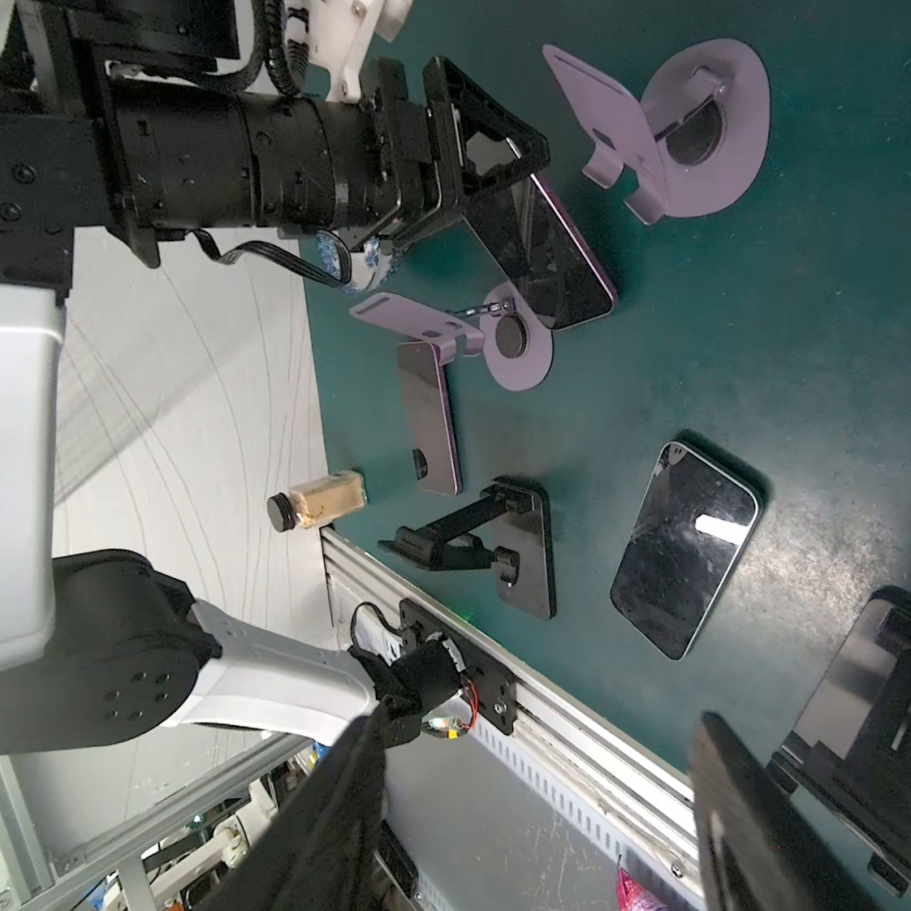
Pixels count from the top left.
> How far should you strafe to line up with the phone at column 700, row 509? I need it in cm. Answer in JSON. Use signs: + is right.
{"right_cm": 11.0}
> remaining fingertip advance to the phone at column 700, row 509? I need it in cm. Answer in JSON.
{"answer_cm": 23.8}
